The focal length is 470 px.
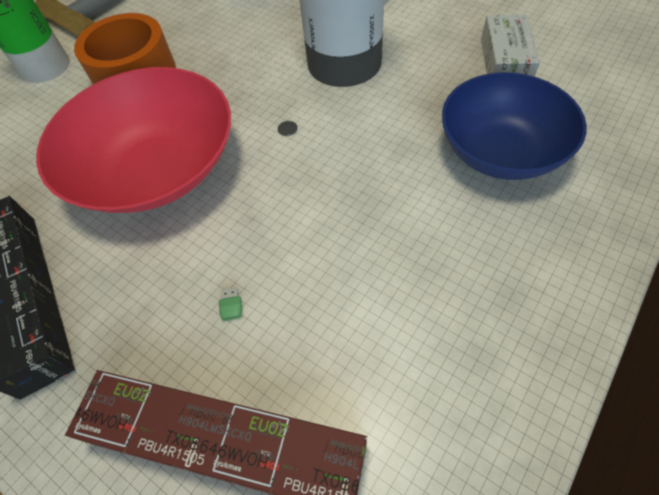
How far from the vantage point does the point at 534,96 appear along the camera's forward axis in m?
0.47

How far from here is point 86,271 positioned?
424 mm

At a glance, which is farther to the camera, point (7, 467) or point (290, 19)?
point (290, 19)

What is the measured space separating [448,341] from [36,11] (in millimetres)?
566

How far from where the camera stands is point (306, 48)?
51.9cm

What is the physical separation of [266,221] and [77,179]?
19.0 cm

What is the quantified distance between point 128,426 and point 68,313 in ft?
0.46

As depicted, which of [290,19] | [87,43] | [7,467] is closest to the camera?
[7,467]

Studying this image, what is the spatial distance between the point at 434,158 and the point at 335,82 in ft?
0.49

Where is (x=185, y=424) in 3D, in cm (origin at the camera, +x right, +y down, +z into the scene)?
(-9.6, 11.8, 31.3)

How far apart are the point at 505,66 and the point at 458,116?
0.272ft

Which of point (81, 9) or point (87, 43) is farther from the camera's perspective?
point (81, 9)

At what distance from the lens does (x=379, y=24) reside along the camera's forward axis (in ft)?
1.60

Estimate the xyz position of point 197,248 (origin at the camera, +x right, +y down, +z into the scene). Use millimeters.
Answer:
(-121, 1, 429)

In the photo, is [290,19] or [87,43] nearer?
[87,43]

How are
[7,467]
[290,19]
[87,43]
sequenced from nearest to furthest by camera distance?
[7,467]
[87,43]
[290,19]

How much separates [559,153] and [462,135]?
0.298 ft

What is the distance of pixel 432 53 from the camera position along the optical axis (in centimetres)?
55.1

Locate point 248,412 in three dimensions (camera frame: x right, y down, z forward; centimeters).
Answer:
(-5.4, 11.1, 31.4)

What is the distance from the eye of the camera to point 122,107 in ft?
1.63

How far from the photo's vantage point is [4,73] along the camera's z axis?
0.58 m

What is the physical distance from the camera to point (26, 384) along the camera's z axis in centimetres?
35.5

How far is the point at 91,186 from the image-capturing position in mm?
457
